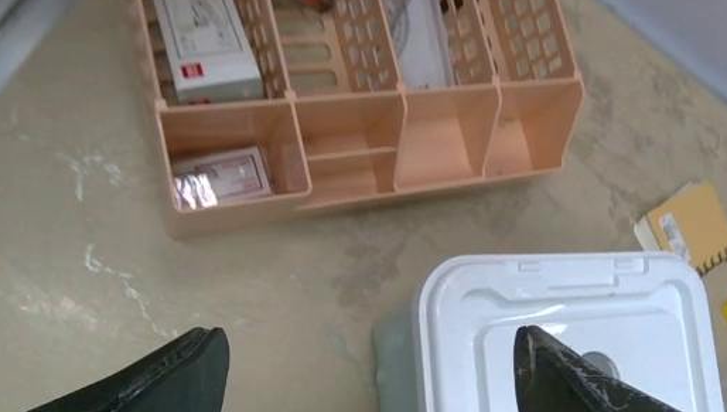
| depth to the peach organiser at [358, 133] | 48 cm |
| point [427, 197] ↔ the peach organiser at [358, 133] distance | 8 cm |
| d(point [521, 47], point [481, 99]) | 11 cm |
| closest between point [41, 162] and point [408, 155] | point [41, 162] |
| point [481, 99] camera range | 47 cm |
| est. distance point [664, 347] to point [408, 155] | 24 cm |
